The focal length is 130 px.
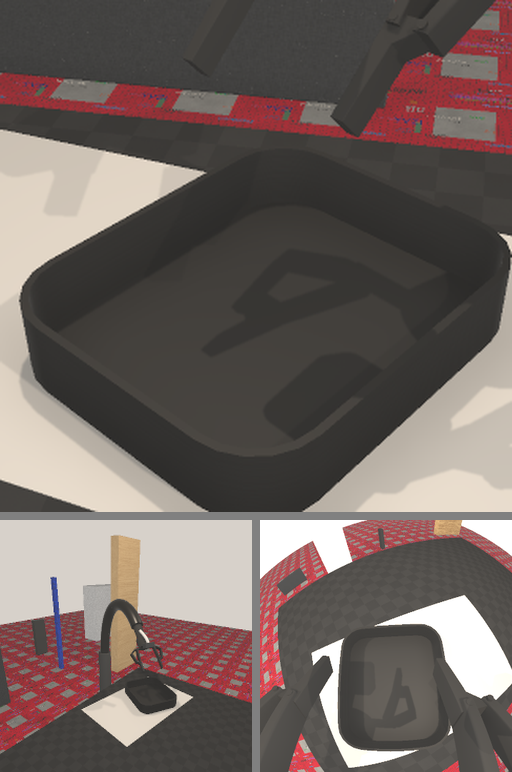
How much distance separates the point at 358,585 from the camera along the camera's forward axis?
1.181ft

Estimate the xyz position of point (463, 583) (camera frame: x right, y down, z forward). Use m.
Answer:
(0.260, -0.211, 0.333)

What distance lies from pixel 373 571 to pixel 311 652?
0.321 m

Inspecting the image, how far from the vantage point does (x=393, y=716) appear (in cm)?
21.6

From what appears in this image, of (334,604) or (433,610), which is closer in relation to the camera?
(433,610)

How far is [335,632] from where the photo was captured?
0.991ft

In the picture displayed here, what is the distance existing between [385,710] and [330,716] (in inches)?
4.70

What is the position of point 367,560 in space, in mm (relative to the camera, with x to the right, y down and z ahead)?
(-77, -337, 419)

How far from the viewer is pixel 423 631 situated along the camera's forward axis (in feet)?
0.835

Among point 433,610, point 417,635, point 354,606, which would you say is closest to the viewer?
point 417,635

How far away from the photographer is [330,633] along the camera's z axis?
302mm

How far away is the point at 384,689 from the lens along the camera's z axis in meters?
0.238

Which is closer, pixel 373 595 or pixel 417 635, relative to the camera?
pixel 417 635

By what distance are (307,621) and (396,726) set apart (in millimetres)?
362

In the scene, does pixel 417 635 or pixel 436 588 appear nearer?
pixel 417 635

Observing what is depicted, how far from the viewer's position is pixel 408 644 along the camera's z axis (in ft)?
0.878

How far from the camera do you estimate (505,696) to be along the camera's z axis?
19.4 cm

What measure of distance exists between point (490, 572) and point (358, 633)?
2.013 ft

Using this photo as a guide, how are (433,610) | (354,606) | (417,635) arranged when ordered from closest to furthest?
(417,635) < (433,610) < (354,606)

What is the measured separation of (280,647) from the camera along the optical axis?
30.6 centimetres

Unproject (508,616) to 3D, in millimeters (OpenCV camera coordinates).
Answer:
(409, -98, 273)

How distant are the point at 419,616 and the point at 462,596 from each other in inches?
6.53

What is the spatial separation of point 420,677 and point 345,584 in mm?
356
